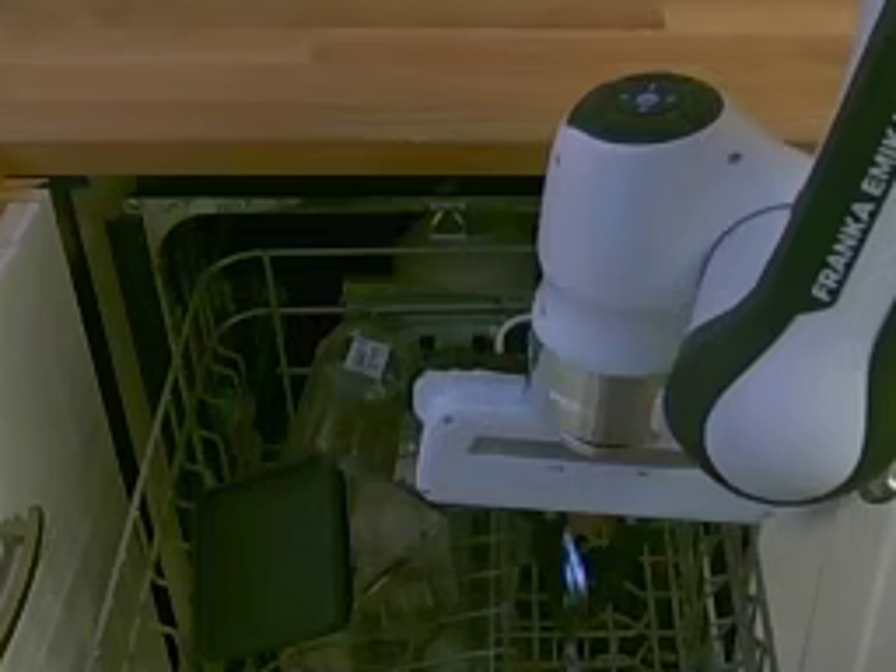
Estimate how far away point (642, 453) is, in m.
0.738
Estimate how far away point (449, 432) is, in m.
0.735
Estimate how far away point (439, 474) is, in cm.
75.4
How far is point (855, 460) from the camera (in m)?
0.564
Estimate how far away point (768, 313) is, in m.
0.550
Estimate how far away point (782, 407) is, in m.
0.555
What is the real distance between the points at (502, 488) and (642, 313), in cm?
15.9
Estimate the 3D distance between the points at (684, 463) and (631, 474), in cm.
2.9
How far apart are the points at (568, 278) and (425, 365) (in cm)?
12.0
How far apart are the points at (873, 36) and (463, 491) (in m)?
0.358
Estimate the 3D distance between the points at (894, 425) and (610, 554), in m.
0.271
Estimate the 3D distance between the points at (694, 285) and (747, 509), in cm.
16.2
